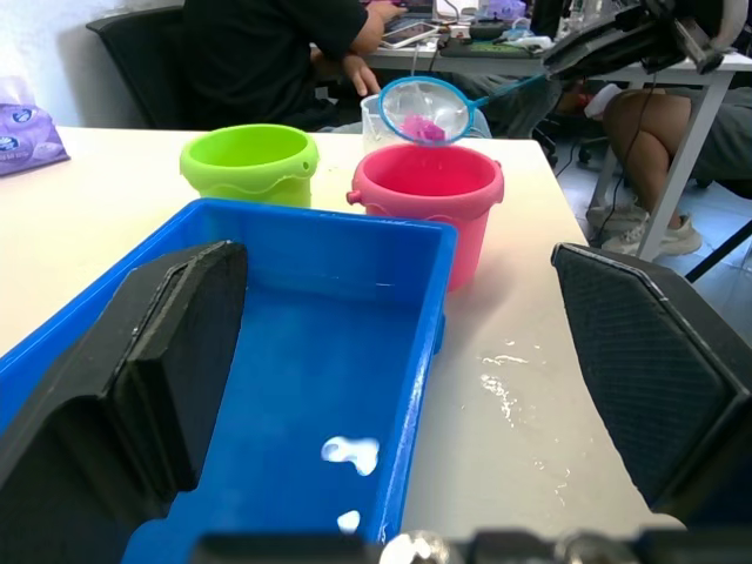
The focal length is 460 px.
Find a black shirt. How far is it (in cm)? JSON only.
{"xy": [252, 73], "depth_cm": 100.2}
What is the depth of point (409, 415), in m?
0.184
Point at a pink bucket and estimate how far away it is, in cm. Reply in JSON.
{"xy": [448, 185], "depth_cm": 38.9}
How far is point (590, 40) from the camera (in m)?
0.323
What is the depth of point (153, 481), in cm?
6.4
